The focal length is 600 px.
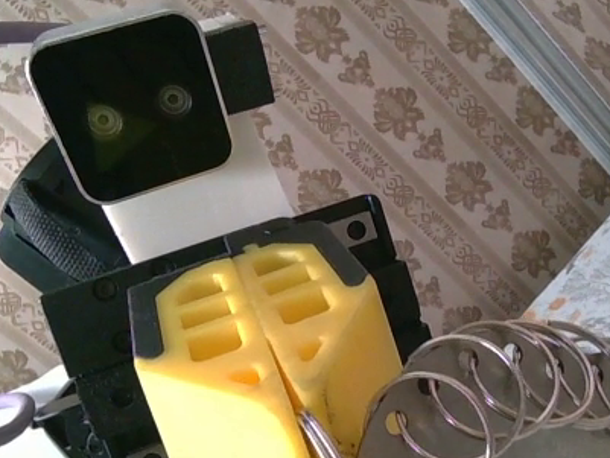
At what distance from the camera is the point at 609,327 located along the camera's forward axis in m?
0.60

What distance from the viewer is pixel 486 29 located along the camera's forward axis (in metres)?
0.77

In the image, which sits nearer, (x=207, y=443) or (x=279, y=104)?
(x=207, y=443)

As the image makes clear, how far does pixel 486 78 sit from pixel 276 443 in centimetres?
75.9

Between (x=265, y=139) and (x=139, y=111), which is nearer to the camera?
(x=139, y=111)

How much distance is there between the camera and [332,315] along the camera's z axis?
112mm

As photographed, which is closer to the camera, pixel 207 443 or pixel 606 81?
pixel 207 443

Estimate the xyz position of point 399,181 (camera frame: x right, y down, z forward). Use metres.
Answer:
(0.124, -0.061, 0.775)

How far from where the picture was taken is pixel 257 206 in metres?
0.17

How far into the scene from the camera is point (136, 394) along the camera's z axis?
0.17 metres

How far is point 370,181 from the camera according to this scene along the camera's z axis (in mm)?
770

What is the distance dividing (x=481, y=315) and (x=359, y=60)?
379 mm

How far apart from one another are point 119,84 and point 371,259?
0.09 metres

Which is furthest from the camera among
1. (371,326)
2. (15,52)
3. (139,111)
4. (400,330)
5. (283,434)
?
(15,52)

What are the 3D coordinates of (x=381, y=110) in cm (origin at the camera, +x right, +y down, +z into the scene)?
(9.8, -15.0, 76.3)

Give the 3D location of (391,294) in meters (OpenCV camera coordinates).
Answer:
(0.027, 0.020, 0.179)

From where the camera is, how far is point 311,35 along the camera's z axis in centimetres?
74.3

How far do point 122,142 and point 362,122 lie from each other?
0.63 meters

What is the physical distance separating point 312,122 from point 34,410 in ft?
1.74

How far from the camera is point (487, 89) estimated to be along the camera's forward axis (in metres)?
0.78

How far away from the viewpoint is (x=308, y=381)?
0.10m

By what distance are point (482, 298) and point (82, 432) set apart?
2.099 ft

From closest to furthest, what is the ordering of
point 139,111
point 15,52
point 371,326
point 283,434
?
point 283,434
point 371,326
point 139,111
point 15,52
